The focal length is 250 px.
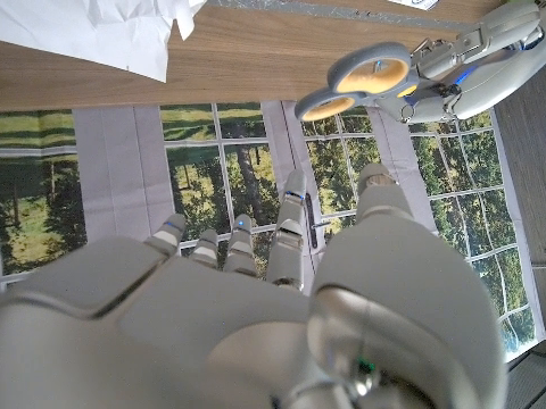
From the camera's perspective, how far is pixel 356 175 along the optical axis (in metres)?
0.685

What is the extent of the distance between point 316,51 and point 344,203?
330mm

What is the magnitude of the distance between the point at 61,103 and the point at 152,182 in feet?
0.629

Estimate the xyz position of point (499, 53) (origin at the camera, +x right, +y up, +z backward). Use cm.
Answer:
(21.6, 13.2, -23.5)

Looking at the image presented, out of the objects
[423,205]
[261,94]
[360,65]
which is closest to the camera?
[360,65]

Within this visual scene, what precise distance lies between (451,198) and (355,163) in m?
0.372

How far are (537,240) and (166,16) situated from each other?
2228 millimetres

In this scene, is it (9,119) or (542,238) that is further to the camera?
(542,238)

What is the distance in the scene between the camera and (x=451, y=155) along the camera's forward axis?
2.724 ft

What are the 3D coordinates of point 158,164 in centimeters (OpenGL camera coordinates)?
(-23.6, 7.6, -54.0)

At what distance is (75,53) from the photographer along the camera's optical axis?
344 mm

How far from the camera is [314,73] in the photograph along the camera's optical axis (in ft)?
1.875

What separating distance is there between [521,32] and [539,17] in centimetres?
1.8

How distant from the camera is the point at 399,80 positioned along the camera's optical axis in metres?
0.180

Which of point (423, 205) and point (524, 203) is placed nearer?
point (423, 205)

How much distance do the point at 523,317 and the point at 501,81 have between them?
976 mm

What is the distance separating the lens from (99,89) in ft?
1.524

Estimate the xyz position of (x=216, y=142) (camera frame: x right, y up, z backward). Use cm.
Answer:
(-12.7, 13.0, -58.8)

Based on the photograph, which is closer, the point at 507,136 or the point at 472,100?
the point at 472,100

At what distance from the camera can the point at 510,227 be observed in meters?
0.863

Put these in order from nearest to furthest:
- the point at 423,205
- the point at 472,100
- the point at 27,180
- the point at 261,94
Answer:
the point at 472,100 < the point at 27,180 < the point at 261,94 < the point at 423,205

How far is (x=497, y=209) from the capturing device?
85.9 cm

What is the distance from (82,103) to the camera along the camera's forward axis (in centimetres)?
49.4
